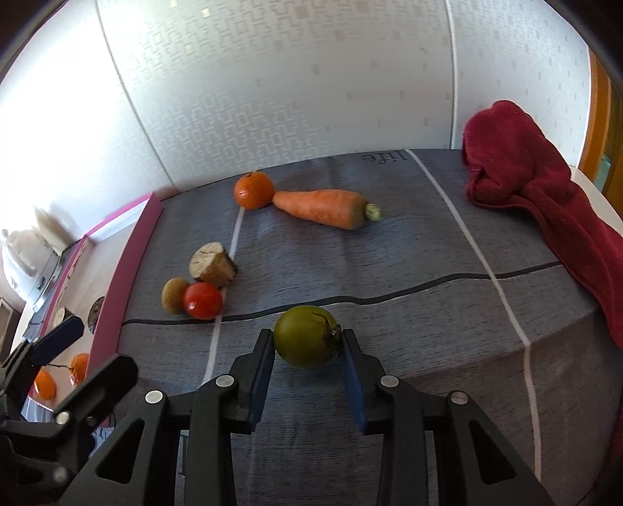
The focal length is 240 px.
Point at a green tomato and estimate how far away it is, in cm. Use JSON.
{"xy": [306, 341], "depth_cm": 10.4}
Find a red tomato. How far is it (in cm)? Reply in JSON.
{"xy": [203, 301], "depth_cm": 14.7}
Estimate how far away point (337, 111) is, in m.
0.225
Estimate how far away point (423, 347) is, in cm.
11.5
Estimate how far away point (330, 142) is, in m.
0.257
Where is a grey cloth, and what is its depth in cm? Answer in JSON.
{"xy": [409, 273], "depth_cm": 14.6}
